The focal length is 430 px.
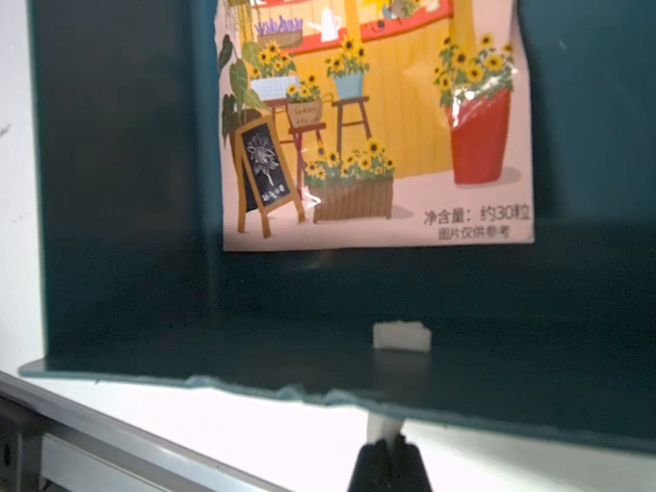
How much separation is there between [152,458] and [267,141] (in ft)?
0.49

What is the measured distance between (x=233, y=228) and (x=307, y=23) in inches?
2.85

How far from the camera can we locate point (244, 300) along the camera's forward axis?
0.572 feet

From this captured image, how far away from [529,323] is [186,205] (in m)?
0.13

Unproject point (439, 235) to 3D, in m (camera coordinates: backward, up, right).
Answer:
(-0.128, 0.003, 0.035)

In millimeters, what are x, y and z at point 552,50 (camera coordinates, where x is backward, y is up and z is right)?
(-113, 52, 65)

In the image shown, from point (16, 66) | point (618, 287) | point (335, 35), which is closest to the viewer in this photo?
point (618, 287)

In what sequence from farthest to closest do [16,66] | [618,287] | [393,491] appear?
[16,66] → [618,287] → [393,491]

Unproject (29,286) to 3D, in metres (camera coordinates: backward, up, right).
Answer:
(-0.243, -0.018, -0.150)

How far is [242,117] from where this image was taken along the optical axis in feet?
0.51

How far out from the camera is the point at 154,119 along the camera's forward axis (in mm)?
153

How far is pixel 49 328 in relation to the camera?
0.13 metres

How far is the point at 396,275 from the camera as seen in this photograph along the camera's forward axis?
0.14m

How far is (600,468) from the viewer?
0.12m

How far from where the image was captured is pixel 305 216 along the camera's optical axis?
0.15 meters

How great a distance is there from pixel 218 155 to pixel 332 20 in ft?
0.21

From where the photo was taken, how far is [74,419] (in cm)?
23.5

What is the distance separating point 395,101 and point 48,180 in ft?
0.33

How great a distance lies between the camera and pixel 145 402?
0.21 m

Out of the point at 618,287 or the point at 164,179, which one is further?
the point at 164,179

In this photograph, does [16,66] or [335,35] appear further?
[16,66]
